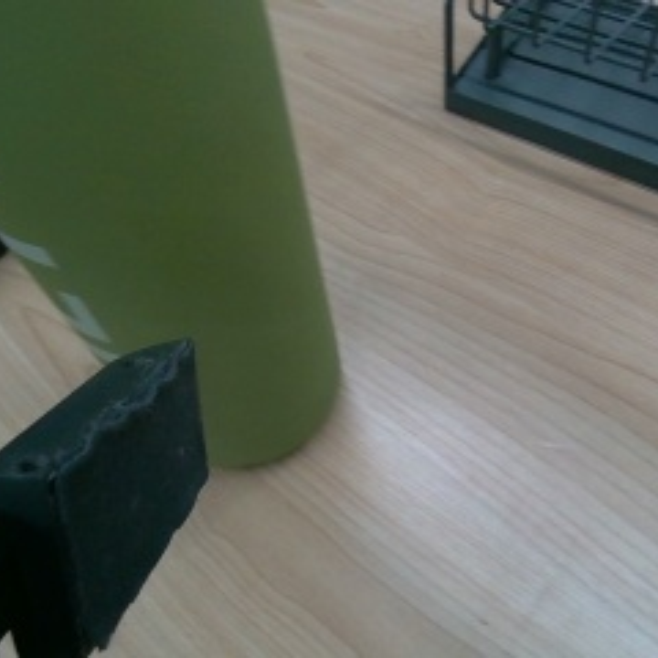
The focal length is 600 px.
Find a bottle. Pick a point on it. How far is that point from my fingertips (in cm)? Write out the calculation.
Where the fingertips would meet: at (457, 363), depth: about 11.2 cm
Bottle: at (143, 206), depth: about 11.3 cm
Forward = object depth - fingertip depth = 11.3 - 11.2 = 0.1 cm
Right of the fingertips: about -5.9 cm
Down from the fingertips: about -3.0 cm
Distance = sqrt(forward^2 + right^2 + down^2) = sqrt(0.1^2 + (-5.9)^2 + (-3.0)^2) = 6.6 cm
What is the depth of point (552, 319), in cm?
24.1
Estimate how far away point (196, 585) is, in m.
0.18
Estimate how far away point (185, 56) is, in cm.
10.0
